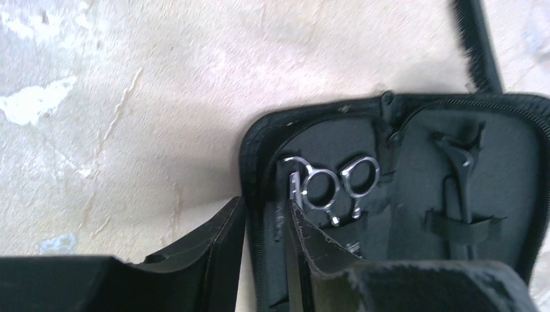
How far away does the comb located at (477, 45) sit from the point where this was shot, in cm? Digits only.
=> 18.5
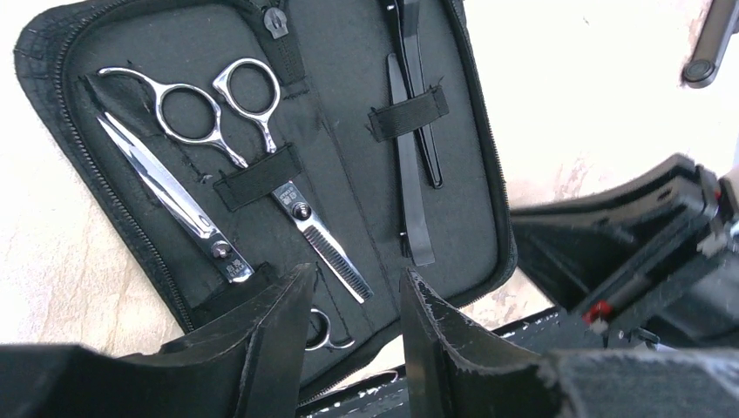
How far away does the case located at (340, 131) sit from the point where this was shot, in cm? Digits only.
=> 19.9
